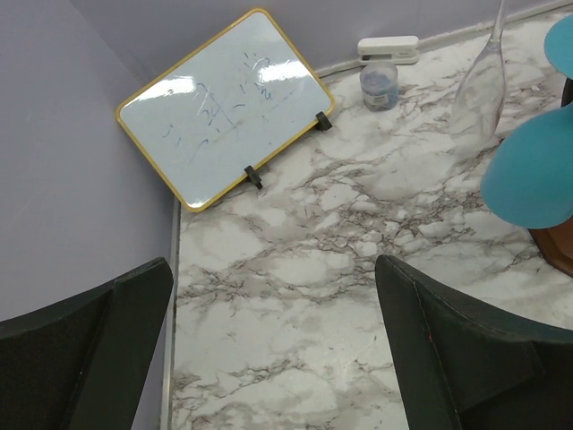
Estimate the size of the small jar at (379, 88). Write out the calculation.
Actual size ~ 7.6 cm
Edges: (378, 62), (380, 110)
Size in the image = sqrt((380 - 378)**2 + (110 - 62)**2) = 48 px
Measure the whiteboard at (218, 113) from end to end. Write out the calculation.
Actual size ~ 29.6 cm
Edges: (152, 164), (298, 53)
Size in the image = sqrt((298 - 152)**2 + (164 - 53)**2) = 183 px
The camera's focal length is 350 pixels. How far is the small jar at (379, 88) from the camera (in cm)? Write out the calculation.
Distance from the camera = focal length * actual size / size in the image = 350 * 7.6 / 48 = 55.4 cm
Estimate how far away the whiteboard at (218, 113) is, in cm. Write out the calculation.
Distance from the camera = focal length * actual size / size in the image = 350 * 29.6 / 183 = 56.6 cm
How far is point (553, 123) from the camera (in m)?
0.280
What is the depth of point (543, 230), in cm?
41.4
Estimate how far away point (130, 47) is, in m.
0.595
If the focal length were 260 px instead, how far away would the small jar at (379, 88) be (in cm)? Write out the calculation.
Distance from the camera = focal length * actual size / size in the image = 260 * 7.6 / 48 = 41.2 cm
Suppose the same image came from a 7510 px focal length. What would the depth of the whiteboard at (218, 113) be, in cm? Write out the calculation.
Distance from the camera = focal length * actual size / size in the image = 7510 * 29.6 / 183 = 1214.7 cm
